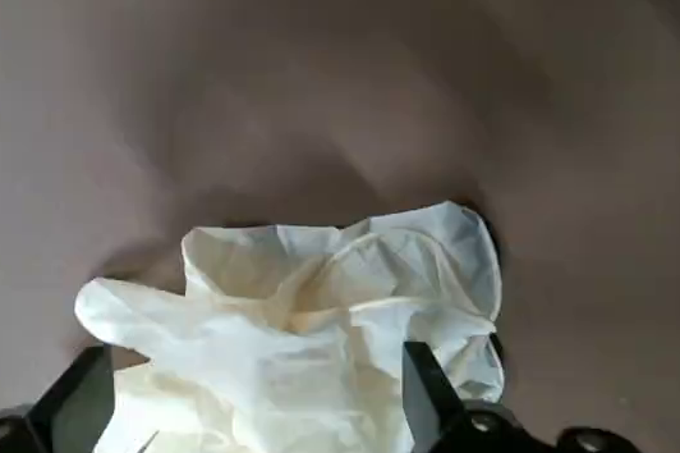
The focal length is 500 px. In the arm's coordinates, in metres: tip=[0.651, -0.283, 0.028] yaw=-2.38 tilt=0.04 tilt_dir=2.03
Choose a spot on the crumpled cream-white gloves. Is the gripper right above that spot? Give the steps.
Crumpled cream-white gloves: at (301, 352)
Spot straight below the gripper: (262, 348)
Gap right in the image: about 0.012 m
Gap up in the image: about 0.000 m
Image right, in the arm's axes = (cos(yaw), sin(yaw)) = (cos(-2.38), sin(-2.38)) = (-0.724, -0.690)
Image up, in the arm's axes = (-sin(yaw), cos(yaw)) = (0.690, -0.724)
Move = gap right * image right + gap up * image up = 0.012 * (-0.724, -0.690) + 0.000 * (0.690, -0.724) = (-0.009, -0.008) m
Goal = tip + move = (0.651, -0.283) + (-0.009, -0.008) = (0.642, -0.291) m
Length of the move = sqrt((-0.009)^2 + (-0.008)^2) = 0.012 m
Lined up (within 0.02 m)? 0.012 < 0.02, so yes
